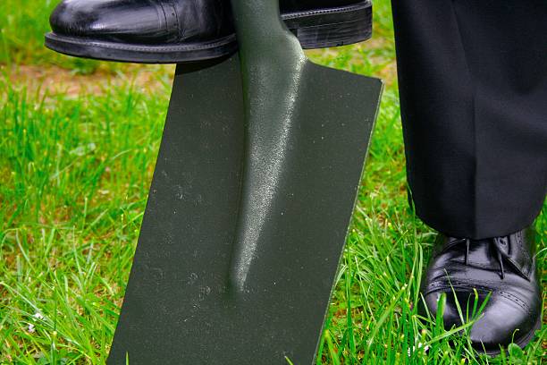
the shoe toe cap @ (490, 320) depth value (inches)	38.9
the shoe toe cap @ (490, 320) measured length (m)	0.100
